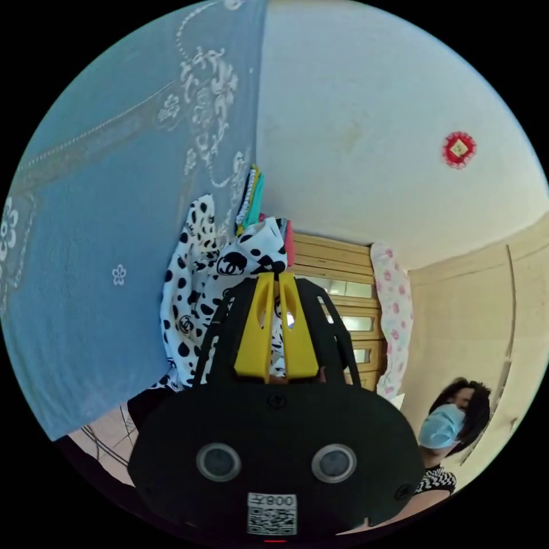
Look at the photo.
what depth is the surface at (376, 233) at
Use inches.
50.5
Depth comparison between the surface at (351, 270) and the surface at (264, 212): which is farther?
surface at (351, 270)
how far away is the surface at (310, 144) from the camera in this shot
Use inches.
22.5
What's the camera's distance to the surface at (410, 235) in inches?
45.7
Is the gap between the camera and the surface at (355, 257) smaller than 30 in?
no
